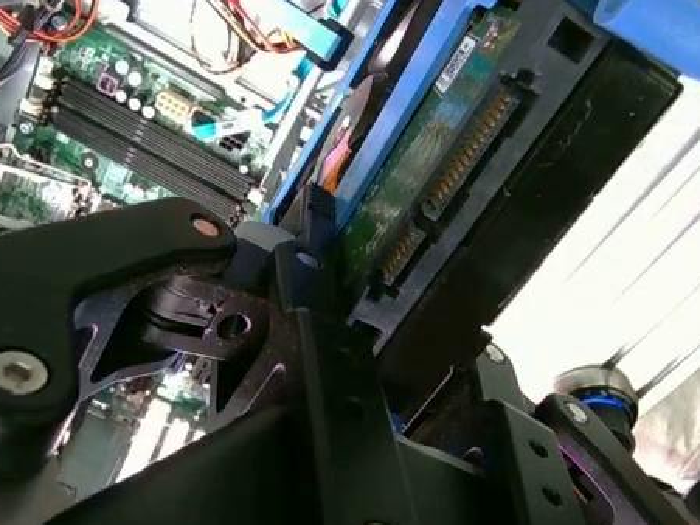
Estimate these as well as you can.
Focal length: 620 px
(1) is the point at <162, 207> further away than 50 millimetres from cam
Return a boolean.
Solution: true
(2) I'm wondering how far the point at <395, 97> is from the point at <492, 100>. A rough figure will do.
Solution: 45 millimetres
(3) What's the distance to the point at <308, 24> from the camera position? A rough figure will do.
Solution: 186 millimetres
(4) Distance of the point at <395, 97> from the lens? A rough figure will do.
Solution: 143 millimetres
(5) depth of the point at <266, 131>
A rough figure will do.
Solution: 383 millimetres
